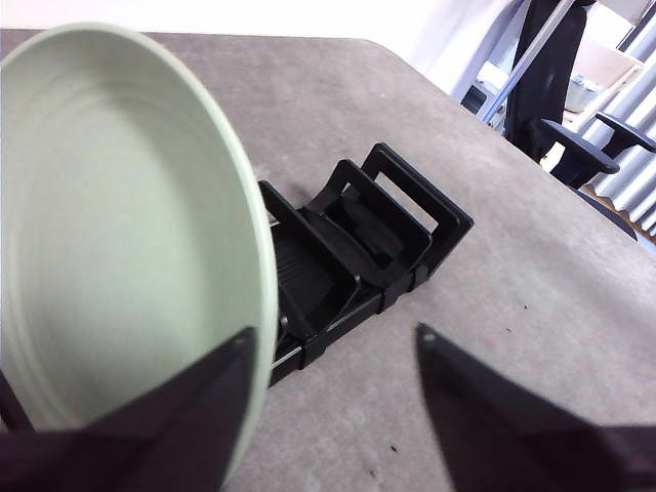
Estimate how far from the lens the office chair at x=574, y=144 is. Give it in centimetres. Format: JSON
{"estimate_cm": 116.5}

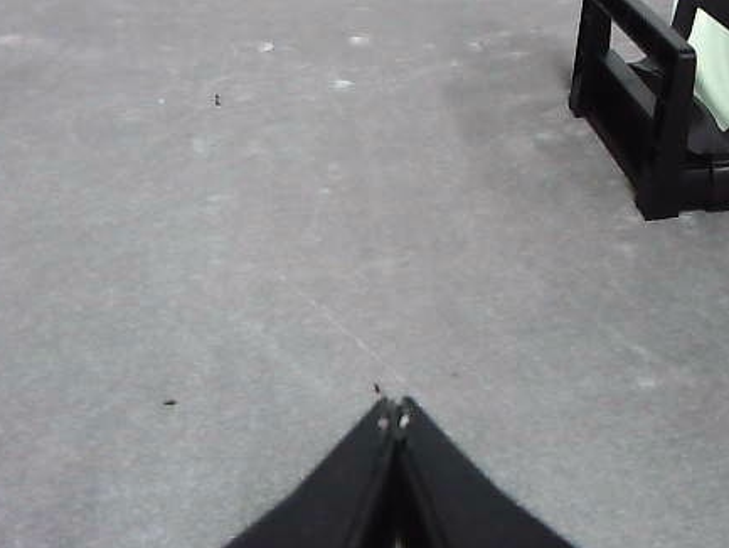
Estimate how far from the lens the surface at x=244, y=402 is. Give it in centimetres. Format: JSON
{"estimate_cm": 26.4}

